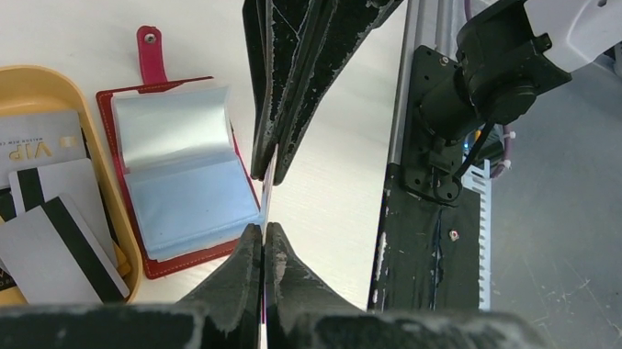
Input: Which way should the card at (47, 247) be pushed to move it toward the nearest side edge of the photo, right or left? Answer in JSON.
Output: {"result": "left"}
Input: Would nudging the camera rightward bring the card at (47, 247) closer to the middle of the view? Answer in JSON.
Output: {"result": "no"}
